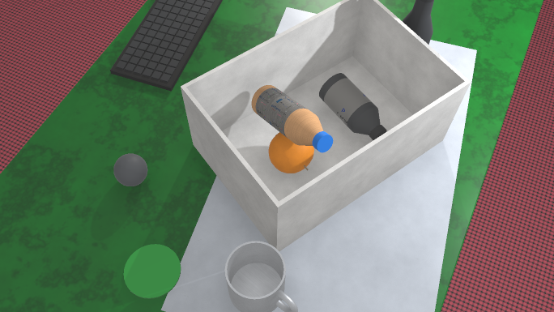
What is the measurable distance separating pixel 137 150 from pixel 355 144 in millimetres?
399

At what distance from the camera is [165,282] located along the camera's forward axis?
34.99 inches

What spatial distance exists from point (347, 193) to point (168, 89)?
41.4 centimetres

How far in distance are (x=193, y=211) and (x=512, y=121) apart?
1393mm

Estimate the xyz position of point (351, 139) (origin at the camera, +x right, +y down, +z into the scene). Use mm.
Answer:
(138, -30, 1035)

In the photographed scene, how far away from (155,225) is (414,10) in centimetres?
56.7

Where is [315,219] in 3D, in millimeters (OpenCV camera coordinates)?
(63, 103, 915)

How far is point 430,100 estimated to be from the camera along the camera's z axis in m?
1.00

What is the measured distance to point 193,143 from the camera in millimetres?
1015

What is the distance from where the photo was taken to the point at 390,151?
901 mm

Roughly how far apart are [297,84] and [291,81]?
2.7cm

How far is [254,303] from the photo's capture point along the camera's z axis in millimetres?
809

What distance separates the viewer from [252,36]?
117.0cm

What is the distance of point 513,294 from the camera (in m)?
1.63

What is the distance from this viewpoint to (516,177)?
183.1cm

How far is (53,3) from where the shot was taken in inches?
87.50

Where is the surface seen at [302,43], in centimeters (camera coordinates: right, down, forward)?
(4.5, -19.9, 99.5)
